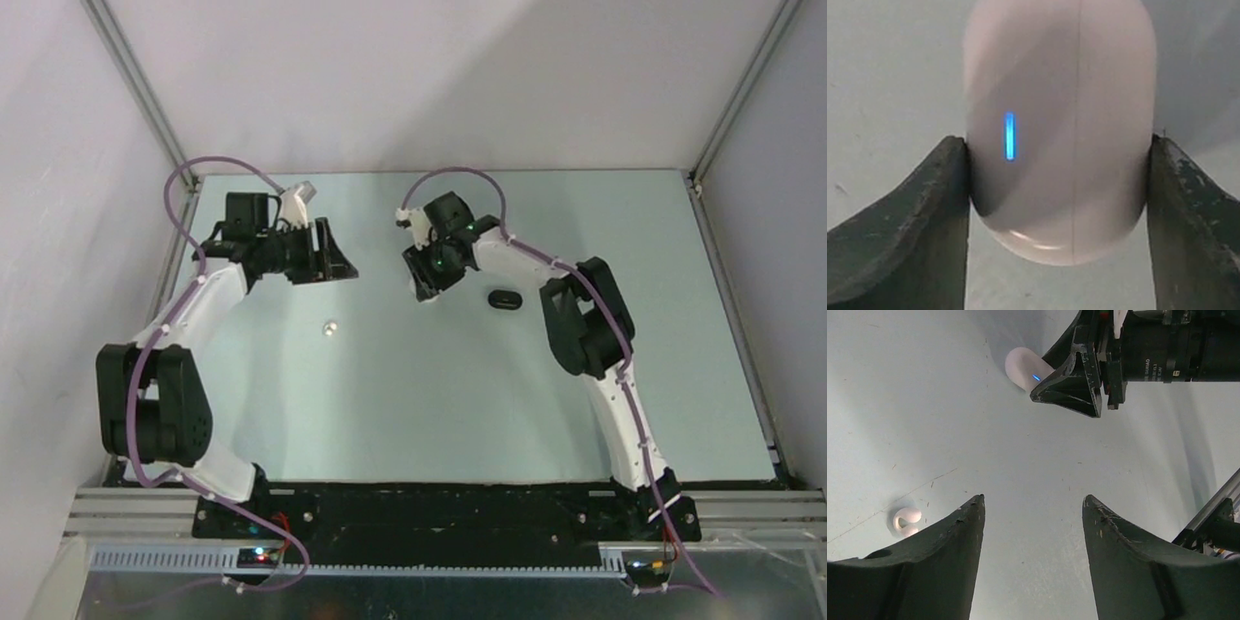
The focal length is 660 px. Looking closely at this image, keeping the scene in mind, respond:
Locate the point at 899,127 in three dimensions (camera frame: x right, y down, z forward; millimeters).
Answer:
(-33, -7, 164)

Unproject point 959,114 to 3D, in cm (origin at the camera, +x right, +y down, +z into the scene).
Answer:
(-1.8, -1.0, 15.8)

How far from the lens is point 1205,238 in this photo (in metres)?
0.09

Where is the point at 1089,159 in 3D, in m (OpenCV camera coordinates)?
(0.011, 0.001, 0.128)

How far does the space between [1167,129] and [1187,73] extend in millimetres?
14

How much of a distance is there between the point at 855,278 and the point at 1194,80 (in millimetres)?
93

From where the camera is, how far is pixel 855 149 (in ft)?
0.56

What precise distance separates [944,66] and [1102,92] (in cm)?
4.6

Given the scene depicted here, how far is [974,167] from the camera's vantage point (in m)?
0.14

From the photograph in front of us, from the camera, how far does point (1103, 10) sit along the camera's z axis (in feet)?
0.39

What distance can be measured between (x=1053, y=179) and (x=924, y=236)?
4.1cm

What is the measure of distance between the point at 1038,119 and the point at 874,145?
58 millimetres

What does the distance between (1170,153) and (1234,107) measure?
0.081 feet

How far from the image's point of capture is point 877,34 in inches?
6.08

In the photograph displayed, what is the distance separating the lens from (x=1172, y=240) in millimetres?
105

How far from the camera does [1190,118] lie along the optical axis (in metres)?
0.15

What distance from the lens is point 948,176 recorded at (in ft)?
0.39

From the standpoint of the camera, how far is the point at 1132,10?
0.12 m
